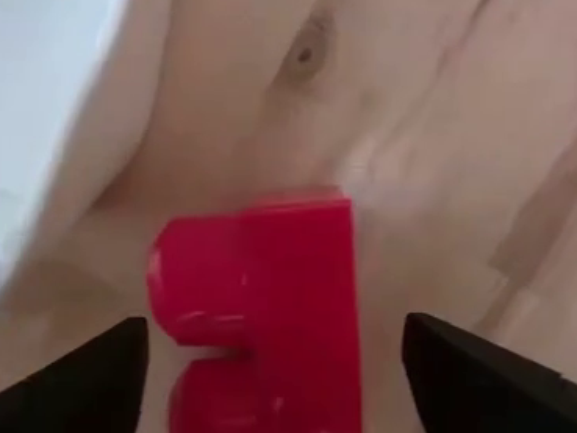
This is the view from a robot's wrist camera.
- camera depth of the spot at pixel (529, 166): 122 mm
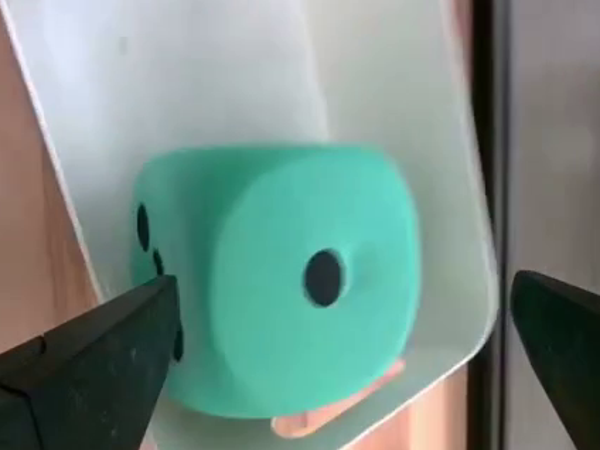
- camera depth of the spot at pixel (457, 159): 183 mm
